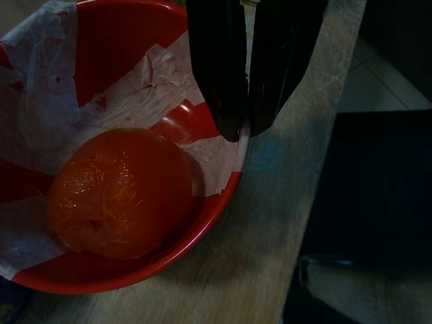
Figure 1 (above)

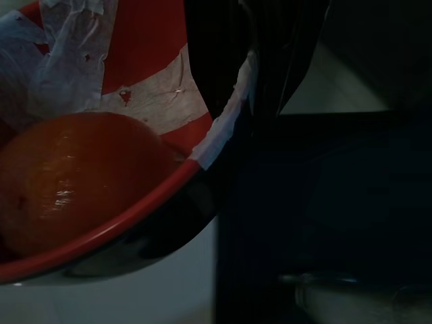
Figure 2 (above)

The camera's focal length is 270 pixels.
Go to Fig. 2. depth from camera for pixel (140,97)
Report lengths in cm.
The depth is 12.5 centimetres.
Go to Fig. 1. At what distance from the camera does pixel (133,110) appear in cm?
It's 15.9 centimetres away.
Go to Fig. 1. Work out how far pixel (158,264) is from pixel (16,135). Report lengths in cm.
~12.7 centimetres
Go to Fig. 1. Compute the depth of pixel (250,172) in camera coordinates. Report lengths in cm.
Around 17.3 centimetres.
